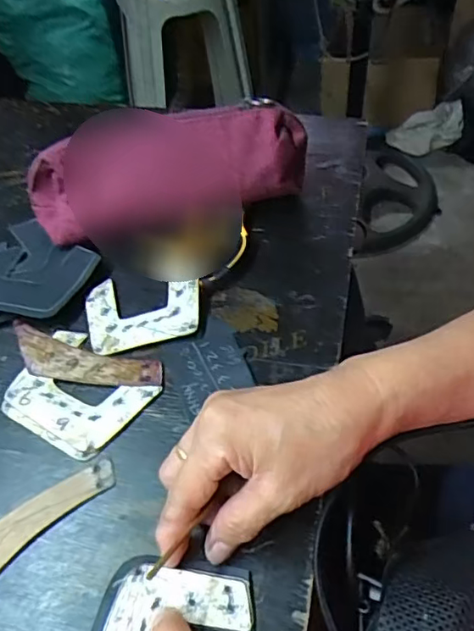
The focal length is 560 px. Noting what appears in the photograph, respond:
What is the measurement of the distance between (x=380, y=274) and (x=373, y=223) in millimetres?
164

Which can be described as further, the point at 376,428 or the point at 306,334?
the point at 306,334

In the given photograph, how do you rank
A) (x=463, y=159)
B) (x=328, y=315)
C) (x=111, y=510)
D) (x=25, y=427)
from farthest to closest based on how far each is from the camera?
(x=463, y=159), (x=328, y=315), (x=25, y=427), (x=111, y=510)

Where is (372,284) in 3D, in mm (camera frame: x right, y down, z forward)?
(350, -81, 1457)

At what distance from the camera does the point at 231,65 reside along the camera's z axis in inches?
67.55

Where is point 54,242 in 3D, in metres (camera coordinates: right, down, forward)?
(-0.149, -0.060, 0.462)

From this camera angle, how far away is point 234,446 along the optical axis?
27.2cm

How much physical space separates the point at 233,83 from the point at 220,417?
170.1cm

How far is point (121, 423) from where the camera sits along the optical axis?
14.35 inches

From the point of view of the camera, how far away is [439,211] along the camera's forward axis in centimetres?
153.1

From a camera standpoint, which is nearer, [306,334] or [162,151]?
[306,334]

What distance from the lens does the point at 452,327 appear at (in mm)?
314

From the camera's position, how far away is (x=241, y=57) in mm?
1674

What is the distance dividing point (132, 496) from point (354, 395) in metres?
0.149

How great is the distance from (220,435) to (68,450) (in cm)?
13.2

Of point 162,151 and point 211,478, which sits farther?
point 162,151

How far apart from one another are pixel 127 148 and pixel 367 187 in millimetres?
1172

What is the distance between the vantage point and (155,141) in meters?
0.444

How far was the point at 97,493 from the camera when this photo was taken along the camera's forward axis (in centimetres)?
33.7

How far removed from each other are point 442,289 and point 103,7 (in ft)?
4.410

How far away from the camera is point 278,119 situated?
18.20 inches

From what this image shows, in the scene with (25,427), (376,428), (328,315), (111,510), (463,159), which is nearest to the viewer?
(376,428)

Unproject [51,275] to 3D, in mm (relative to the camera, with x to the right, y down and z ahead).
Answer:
(-146, -31, 442)
